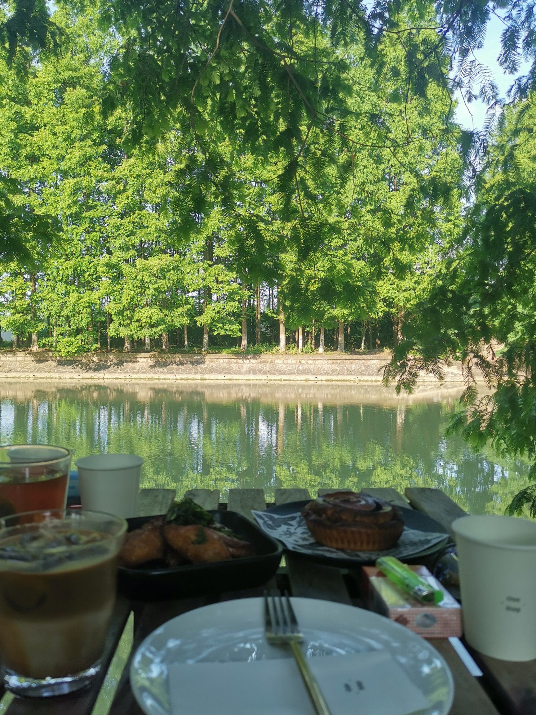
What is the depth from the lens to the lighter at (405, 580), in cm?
53.8
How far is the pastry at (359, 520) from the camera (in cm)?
69.5
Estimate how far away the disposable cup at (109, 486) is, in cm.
72.1
